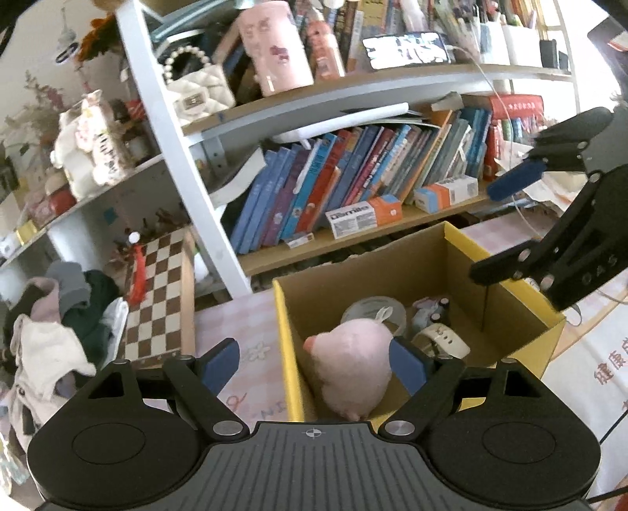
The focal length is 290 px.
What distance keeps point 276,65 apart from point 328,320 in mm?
387

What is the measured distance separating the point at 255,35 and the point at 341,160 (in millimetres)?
291

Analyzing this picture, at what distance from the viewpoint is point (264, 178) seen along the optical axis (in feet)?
1.778

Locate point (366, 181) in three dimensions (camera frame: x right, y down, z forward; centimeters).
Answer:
(10.2, -17.9, 56.6)

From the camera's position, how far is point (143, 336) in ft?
1.369

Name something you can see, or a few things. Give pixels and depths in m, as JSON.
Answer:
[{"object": "pale pink plush toy", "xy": [351, 364], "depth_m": 0.250}, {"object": "yellow-rimmed cardboard box", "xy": [283, 326], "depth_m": 0.283}]

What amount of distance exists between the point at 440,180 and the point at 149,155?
61.3cm

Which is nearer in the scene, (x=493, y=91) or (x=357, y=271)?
(x=357, y=271)

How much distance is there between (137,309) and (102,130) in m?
0.326

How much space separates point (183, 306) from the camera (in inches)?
17.49

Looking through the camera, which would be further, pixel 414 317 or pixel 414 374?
pixel 414 317

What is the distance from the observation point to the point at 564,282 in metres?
0.092

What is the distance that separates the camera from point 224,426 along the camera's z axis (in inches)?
2.36

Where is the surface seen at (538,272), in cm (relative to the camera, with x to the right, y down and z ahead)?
(11.1, 0.1, 11.5)

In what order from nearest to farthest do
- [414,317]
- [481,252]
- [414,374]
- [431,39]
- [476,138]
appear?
[414,374]
[481,252]
[414,317]
[431,39]
[476,138]

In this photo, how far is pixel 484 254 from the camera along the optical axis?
11.11 inches

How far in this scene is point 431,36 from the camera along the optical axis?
37.7cm

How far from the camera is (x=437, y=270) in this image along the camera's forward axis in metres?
0.378
